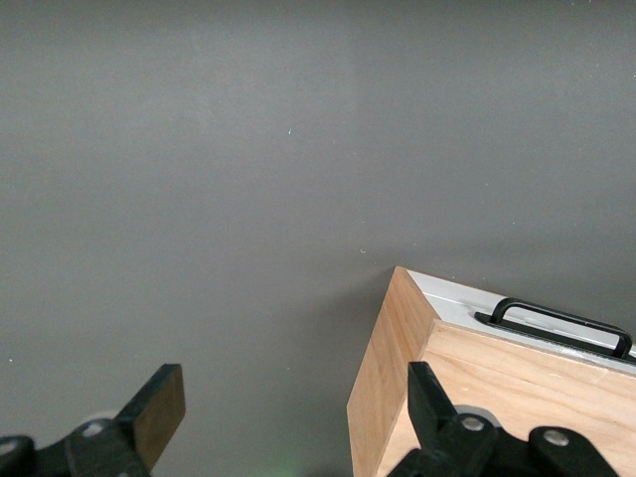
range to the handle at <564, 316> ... 43.0 centimetres
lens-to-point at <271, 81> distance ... 53.0 centimetres
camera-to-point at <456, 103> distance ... 53.7 centimetres
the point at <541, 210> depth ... 57.0 centimetres
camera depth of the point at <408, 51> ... 52.2 centimetres
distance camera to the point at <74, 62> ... 52.4 centimetres
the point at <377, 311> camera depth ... 60.5 centimetres
